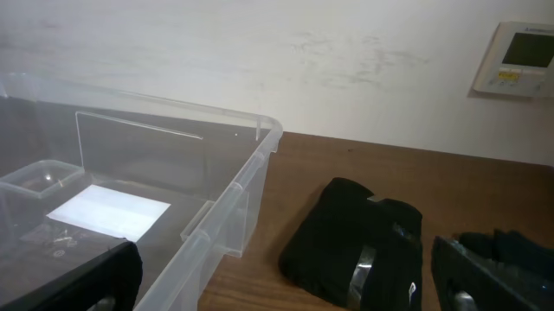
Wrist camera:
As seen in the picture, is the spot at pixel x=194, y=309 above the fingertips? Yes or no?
no
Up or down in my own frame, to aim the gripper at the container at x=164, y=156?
down
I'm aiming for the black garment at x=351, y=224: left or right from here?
right
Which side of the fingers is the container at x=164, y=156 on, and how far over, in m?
left 0.156
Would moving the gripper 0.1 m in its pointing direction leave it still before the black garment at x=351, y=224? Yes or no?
yes
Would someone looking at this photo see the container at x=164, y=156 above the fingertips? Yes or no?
yes
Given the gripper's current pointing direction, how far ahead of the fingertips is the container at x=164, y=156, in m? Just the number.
0.285
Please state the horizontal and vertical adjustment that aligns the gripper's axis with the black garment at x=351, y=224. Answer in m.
right 0.081, down 0.122
